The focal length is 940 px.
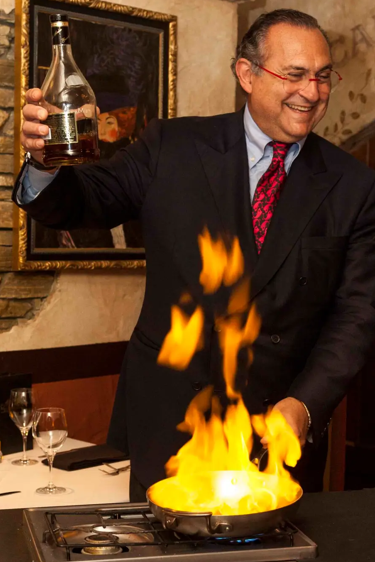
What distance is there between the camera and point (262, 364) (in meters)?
2.52

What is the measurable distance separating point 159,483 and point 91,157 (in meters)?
0.78

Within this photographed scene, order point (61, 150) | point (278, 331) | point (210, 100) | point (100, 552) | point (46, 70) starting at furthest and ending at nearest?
1. point (210, 100)
2. point (46, 70)
3. point (278, 331)
4. point (61, 150)
5. point (100, 552)

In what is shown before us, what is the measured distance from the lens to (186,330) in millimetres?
2509

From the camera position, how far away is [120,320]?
4189 mm

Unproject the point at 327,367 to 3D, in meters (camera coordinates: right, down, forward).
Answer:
(0.34, 0.21, 2.26)

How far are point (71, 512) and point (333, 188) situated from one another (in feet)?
4.13

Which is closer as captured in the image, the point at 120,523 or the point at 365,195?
the point at 120,523

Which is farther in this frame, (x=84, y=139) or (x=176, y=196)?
(x=176, y=196)

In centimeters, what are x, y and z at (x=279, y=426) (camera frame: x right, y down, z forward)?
(19, 31, 199)

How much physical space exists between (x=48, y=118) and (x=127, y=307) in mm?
2153

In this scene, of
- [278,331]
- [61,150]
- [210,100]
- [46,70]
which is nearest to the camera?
[61,150]

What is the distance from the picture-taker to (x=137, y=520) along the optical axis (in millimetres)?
1795

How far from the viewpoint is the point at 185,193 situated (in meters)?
2.64

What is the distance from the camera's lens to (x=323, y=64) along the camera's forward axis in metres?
2.43

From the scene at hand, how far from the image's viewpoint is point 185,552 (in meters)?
1.61

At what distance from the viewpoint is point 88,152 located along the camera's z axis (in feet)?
7.13

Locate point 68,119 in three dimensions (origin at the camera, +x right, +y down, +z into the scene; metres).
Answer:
(-0.27, -0.36, 2.11)

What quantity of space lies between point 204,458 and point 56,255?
2.01m

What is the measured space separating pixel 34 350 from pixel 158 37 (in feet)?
4.76

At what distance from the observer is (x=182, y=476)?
1841mm

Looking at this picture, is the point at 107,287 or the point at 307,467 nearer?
the point at 307,467

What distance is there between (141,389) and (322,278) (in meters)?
0.58
